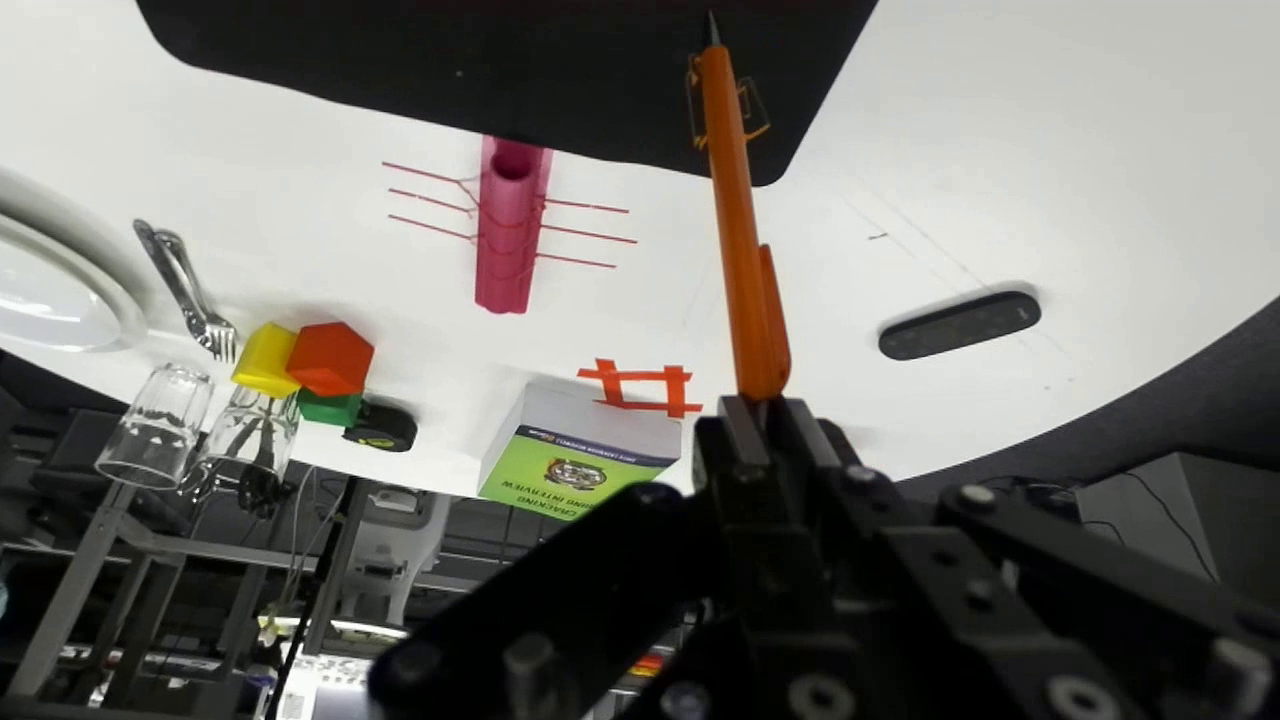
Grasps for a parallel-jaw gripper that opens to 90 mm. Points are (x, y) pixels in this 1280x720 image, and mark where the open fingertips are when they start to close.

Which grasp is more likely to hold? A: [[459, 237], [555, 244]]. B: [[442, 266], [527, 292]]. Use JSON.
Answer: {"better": "A", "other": "slips"}

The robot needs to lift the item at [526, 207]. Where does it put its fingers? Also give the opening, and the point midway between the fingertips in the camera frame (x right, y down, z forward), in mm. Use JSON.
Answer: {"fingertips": [[470, 231], [549, 240]], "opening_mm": 58, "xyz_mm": [-86, -89, 493]}

